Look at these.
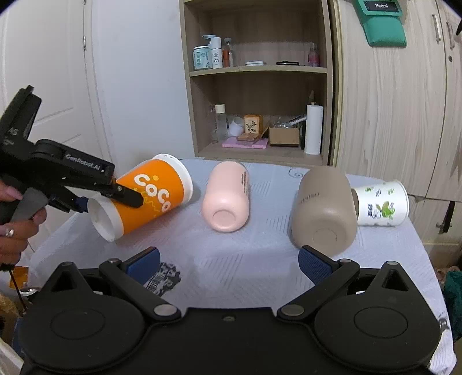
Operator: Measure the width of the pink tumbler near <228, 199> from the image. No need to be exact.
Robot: About 6 centimeters.
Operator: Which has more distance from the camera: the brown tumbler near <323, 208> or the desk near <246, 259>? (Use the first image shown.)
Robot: The desk.
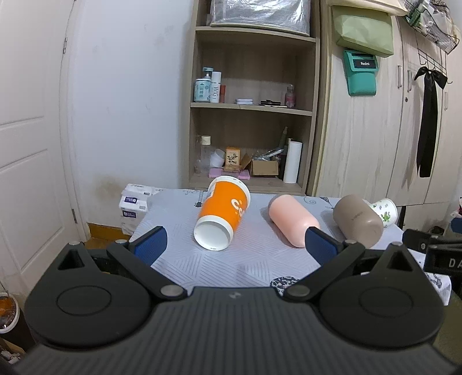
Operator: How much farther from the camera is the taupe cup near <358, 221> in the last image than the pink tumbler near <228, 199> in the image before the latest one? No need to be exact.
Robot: 7 centimeters.
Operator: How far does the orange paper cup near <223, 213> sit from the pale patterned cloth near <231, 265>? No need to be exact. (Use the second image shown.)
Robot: About 8 centimeters.
